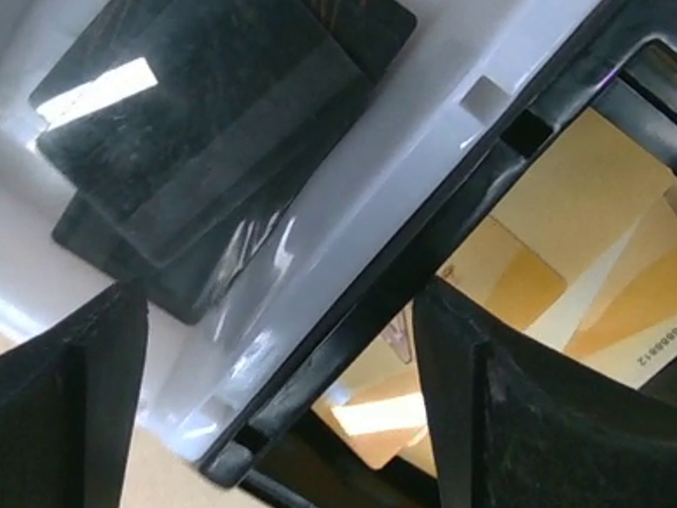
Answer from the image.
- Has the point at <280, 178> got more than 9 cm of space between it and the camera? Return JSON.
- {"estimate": true}
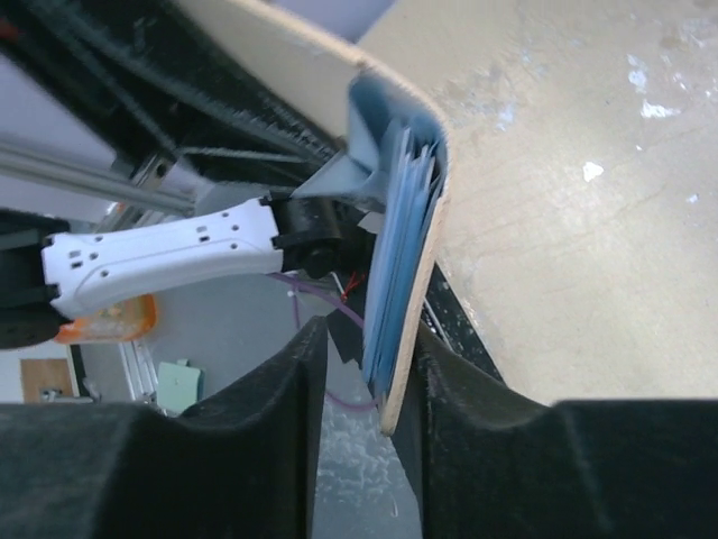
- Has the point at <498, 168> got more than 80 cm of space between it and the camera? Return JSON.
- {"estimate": false}
